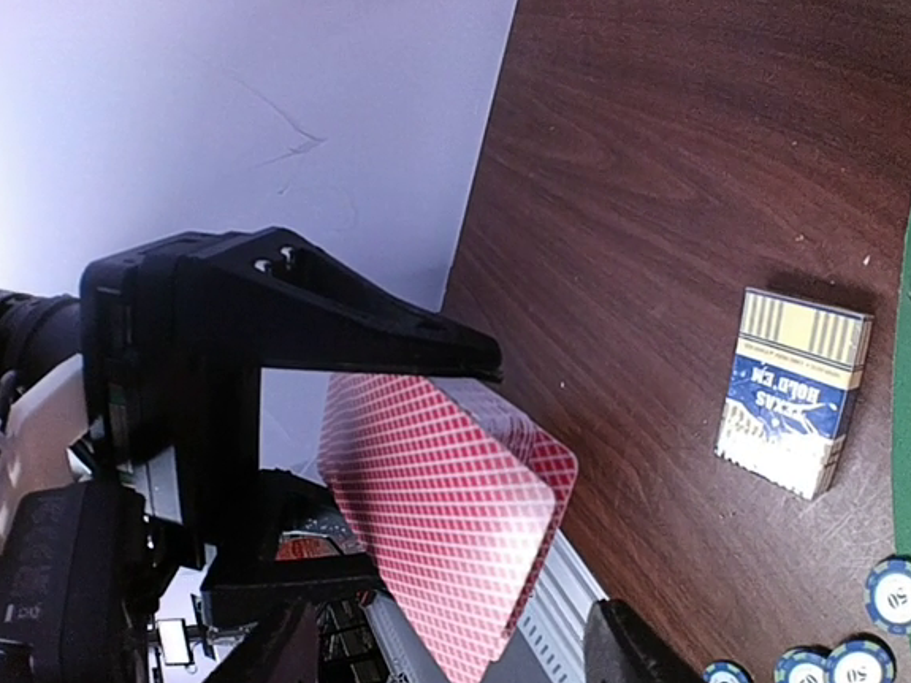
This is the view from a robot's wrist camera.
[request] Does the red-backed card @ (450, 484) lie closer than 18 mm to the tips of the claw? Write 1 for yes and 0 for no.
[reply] 0
